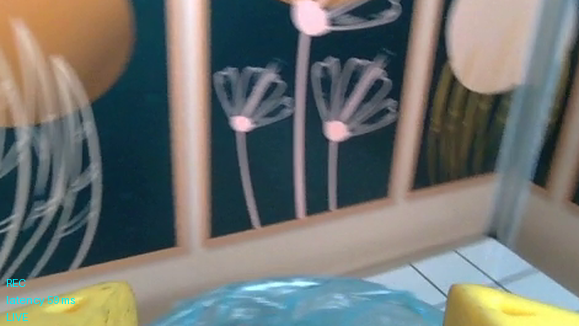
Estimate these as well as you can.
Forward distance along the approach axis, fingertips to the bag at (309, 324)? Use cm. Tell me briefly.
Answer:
16.6 centimetres forward.
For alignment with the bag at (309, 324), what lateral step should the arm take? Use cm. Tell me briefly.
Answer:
Just about 1.5 centimetres to the right.
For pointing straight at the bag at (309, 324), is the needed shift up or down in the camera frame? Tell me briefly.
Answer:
The answer is down.
